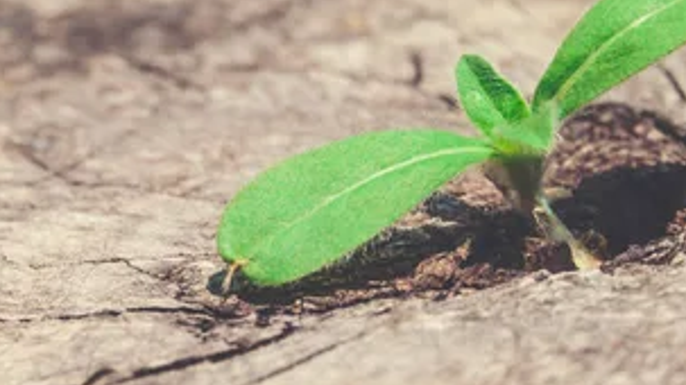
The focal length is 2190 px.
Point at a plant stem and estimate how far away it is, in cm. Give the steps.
Position in the image: (537, 202)
Edge pixels: (501, 159), (592, 268)
Span in the image = √((592 - 501)² + (268 - 159)²) = 142 px
Actual span ≈ 1.1 cm
Distance from the camera = focal length · actual span / span in the image = 2190 · 1.1 / 142 = 17.0 cm
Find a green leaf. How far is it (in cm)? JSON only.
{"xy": [671, 5], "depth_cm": 16.7}
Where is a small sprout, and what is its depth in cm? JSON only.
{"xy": [508, 123], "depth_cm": 16.9}
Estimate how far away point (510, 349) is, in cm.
15.5
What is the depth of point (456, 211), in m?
0.176
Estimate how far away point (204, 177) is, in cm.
18.6
